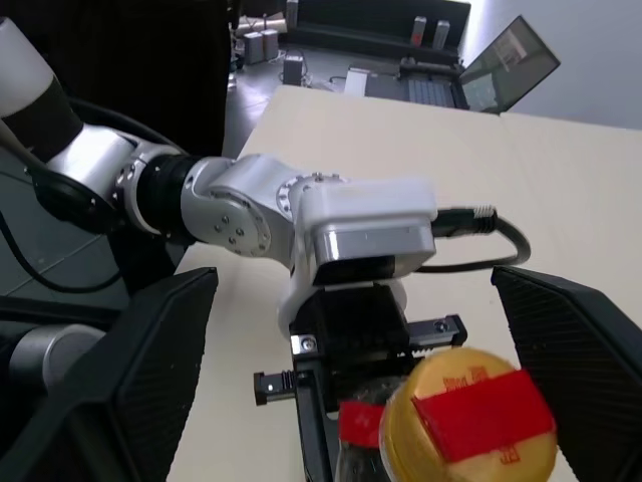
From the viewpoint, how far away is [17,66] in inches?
9.61

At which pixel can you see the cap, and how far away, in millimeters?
(466,421), 80 millimeters

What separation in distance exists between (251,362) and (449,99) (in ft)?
2.93

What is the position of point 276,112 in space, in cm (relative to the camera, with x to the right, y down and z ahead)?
(-6.2, -20.9, 63.7)

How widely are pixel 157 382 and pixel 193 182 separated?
0.664ft

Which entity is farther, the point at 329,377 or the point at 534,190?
the point at 534,190

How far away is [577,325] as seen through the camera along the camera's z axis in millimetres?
72

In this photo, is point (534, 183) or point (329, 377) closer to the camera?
point (329, 377)

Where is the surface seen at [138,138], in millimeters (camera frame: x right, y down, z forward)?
(-141, -84, 315)

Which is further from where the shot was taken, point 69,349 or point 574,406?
point 69,349

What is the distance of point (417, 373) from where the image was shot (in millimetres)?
90

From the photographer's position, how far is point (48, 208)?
0.937 feet

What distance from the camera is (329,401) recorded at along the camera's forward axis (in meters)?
0.15

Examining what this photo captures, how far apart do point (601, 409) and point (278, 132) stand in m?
0.56

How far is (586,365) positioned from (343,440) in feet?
0.25

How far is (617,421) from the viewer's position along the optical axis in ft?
0.21

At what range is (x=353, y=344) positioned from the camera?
158mm

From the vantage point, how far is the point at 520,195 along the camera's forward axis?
1.653 ft
